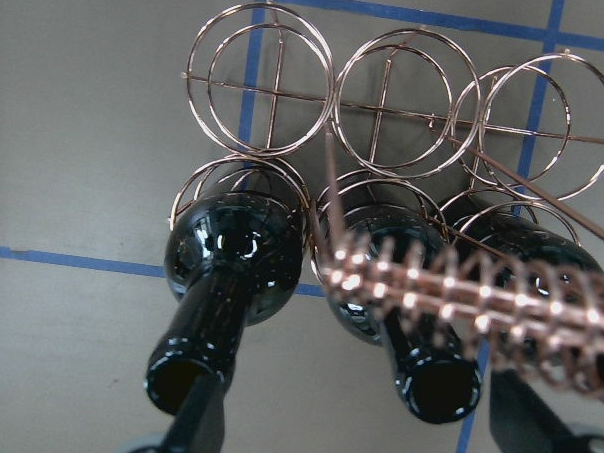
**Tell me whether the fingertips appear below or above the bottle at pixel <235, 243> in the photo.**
Below.

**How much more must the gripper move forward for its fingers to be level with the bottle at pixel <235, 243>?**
~2.5 in.

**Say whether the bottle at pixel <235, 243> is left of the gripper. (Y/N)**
Y.

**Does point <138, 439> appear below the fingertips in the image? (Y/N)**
Y.

